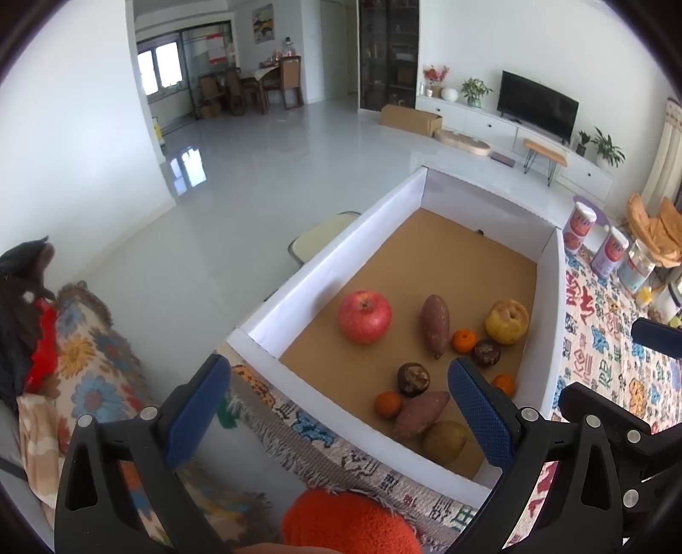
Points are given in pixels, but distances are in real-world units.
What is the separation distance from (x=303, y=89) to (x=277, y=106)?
50.4cm

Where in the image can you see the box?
(324, 273)

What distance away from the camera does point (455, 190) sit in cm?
46.2

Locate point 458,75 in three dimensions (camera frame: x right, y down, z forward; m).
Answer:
(1.304, -2.240, 1.970)

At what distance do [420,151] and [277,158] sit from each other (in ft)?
4.153

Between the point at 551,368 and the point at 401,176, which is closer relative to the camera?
the point at 551,368

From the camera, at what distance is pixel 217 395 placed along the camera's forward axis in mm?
87

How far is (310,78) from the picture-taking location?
322.6 centimetres

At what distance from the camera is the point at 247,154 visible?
2.145 metres

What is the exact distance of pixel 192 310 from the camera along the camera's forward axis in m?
1.033

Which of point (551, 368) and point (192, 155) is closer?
point (551, 368)

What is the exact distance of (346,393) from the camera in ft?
0.963

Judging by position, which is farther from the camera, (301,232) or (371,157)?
(371,157)

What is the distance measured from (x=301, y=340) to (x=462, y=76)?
312.9 cm

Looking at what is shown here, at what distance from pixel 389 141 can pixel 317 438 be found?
2580 millimetres

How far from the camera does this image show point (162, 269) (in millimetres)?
1198

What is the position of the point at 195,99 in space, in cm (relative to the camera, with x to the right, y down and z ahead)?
(-265.3, -340.0, 349.6)

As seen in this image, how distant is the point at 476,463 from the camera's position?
0.221 meters
